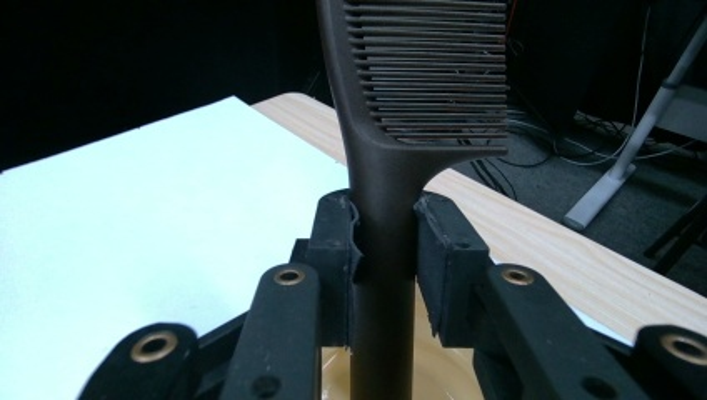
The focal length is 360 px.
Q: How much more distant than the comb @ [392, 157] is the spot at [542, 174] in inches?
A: About 52.2 inches.
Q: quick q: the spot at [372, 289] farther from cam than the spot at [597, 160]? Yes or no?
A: No.
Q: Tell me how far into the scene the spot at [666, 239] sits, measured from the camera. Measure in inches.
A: About 38.8 inches.
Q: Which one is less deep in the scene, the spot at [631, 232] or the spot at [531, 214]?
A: The spot at [531, 214].
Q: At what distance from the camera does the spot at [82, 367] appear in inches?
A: About 8.0 inches.
